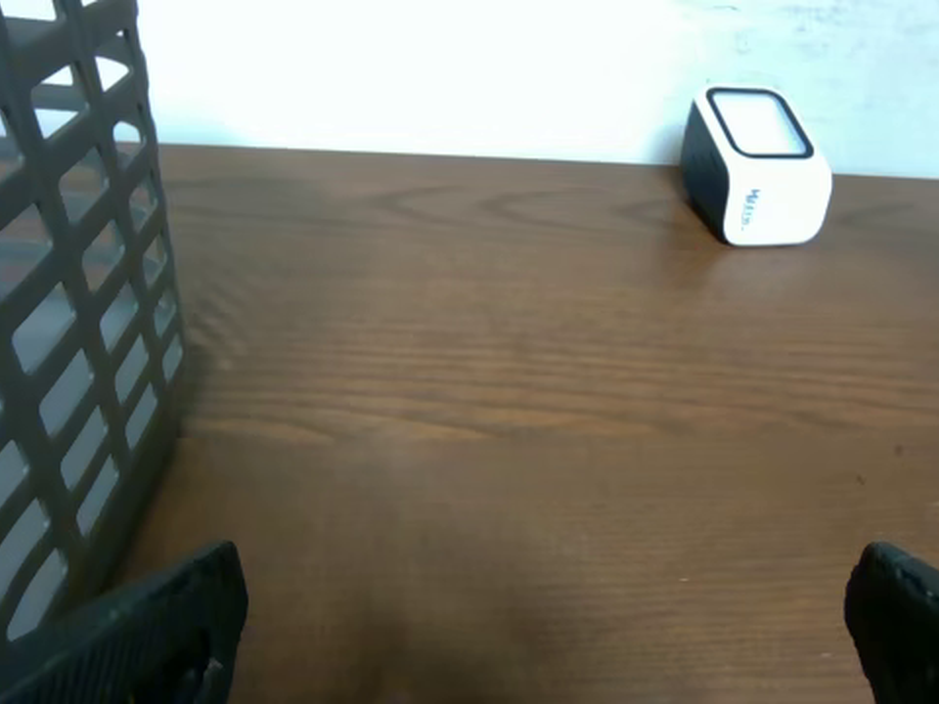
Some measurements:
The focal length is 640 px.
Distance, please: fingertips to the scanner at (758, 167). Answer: 429 millimetres
